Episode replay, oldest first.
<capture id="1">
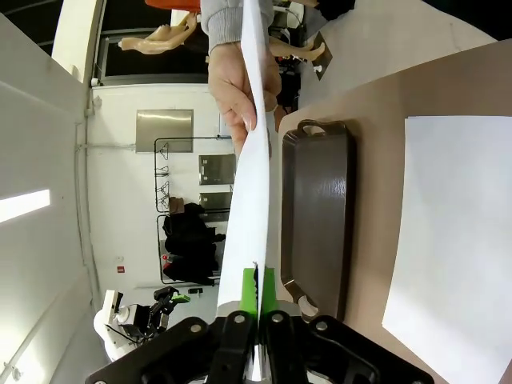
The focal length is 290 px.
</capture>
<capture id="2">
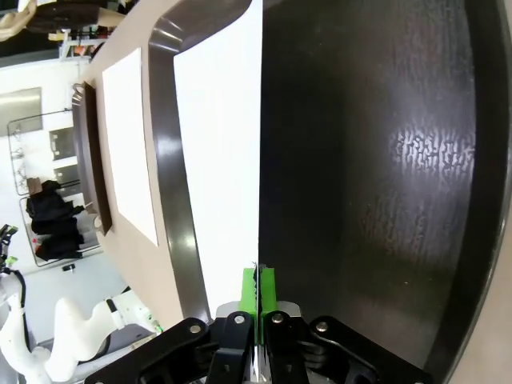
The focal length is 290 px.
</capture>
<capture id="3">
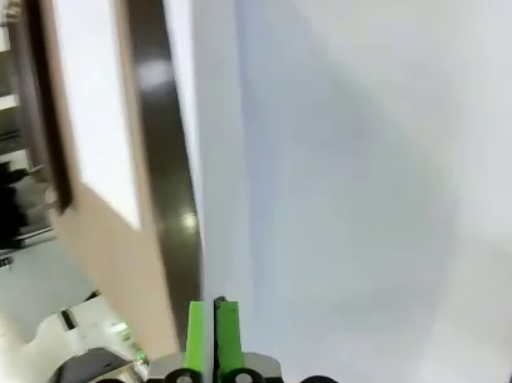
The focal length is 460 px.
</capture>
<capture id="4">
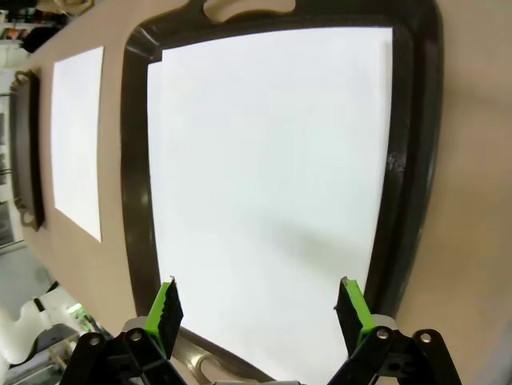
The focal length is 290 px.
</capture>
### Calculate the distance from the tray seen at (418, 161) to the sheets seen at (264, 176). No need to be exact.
about 0.1 m

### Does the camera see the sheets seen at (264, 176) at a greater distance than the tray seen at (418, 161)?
yep

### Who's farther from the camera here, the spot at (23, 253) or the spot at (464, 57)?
the spot at (23, 253)

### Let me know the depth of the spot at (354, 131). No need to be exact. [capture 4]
about 0.2 m

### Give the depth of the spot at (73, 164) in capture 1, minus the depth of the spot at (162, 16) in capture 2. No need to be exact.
3.1 m

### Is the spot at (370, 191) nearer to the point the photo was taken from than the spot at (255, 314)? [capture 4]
yep

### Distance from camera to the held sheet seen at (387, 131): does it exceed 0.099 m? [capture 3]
yep

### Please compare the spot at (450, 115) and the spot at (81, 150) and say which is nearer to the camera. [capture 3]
the spot at (450, 115)

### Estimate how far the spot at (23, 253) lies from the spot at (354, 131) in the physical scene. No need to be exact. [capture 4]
about 5.0 m

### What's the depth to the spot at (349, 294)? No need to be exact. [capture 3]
about 0.2 m

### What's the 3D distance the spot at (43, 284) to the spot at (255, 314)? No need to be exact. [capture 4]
about 5.0 m

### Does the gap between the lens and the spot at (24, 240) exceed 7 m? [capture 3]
nope

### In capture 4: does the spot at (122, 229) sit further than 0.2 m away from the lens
yep

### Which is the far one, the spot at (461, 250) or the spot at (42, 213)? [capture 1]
the spot at (42, 213)

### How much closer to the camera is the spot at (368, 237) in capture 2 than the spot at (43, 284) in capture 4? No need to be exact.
3.5 m

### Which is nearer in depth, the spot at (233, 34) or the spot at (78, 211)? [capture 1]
the spot at (233, 34)

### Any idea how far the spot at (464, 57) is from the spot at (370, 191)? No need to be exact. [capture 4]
about 0.1 m

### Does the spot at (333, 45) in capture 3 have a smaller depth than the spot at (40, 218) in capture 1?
yep

